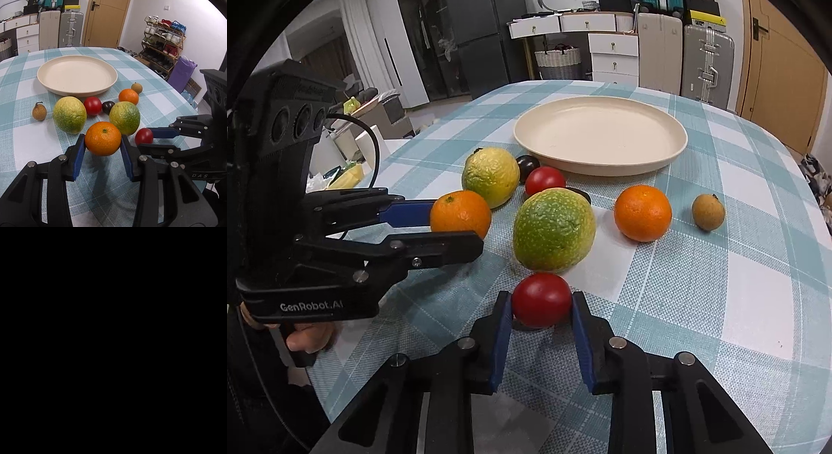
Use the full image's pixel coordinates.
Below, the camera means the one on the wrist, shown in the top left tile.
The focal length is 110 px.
Operator: depth from camera for the checked tablecloth at [18, 139]
Answer in centimetres. Digits only.
Robot: 13.8
Operator: Which one is deeper in the image, the orange at [103, 138] or the dark plum-like fruit at [107, 107]?
Robot: dark plum-like fruit
Operator: Please tell me the depth of point [120, 68] as seen from the camera. Answer in centimetres. Digits only.
Robot: 44.3
Operator: Compute the depth of point [15, 91] in camera coordinates. Answer in centimetres. Digits only.
Robot: 20.4
Operator: Point [110, 35] is it farther from camera than point [93, 189]? Return a boolean.
Robot: true
